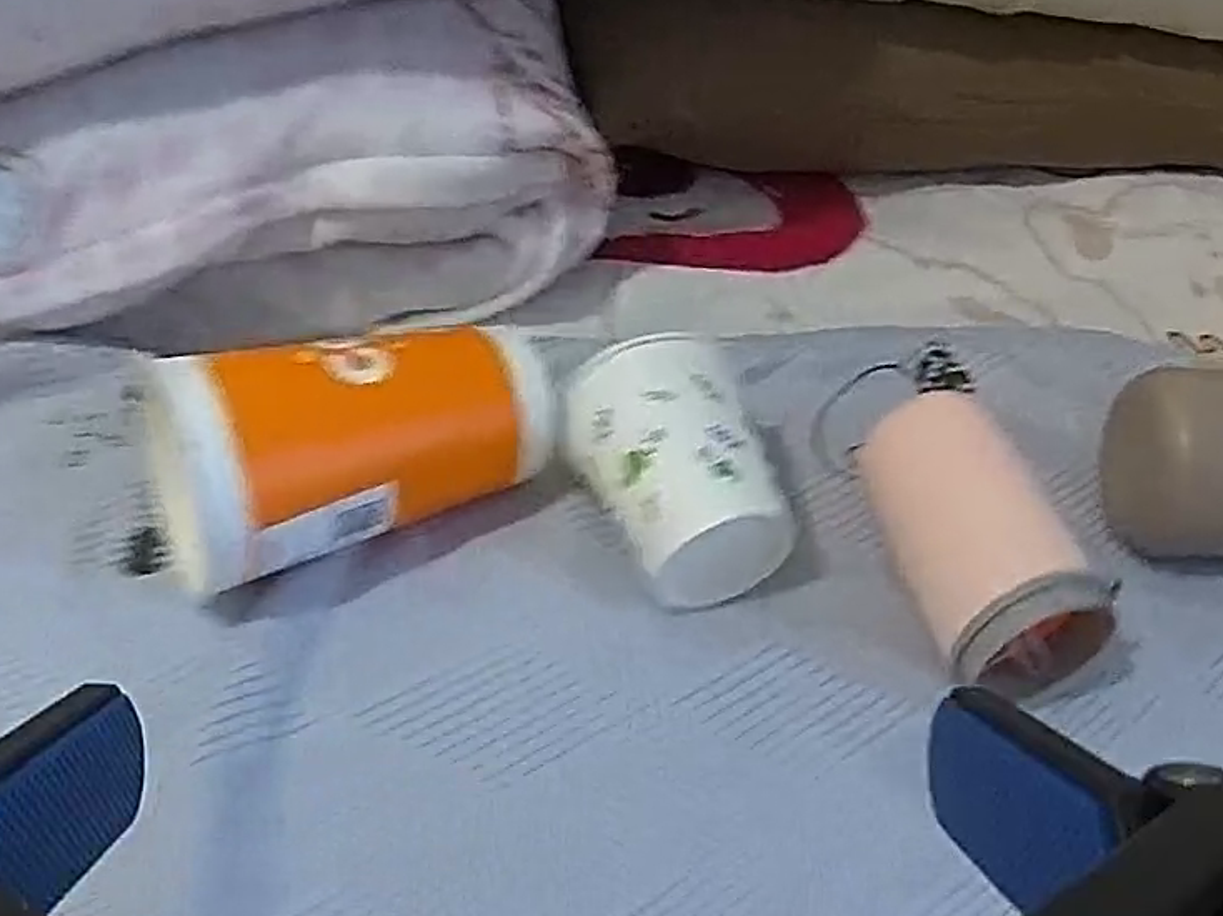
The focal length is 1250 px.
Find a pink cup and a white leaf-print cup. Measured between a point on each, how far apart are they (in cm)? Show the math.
Pink cup: pixel (987, 538), depth ≈ 39.7 cm
White leaf-print cup: pixel (678, 472), depth ≈ 41.6 cm
Gap in the image plane ≈ 10.6 cm
Depth gap = 41.6 − 39.7 = 1.9 cm
Distance = √(gap in the image plane² + depth gap²) = √(10.6² + 1.9²) = 10.8 cm
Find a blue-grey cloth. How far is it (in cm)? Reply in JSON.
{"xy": [545, 763], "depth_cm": 38.9}
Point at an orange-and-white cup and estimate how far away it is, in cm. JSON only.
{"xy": [345, 463], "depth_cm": 40.8}
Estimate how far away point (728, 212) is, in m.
0.663
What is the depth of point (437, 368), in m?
0.435
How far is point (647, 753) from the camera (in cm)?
39.2
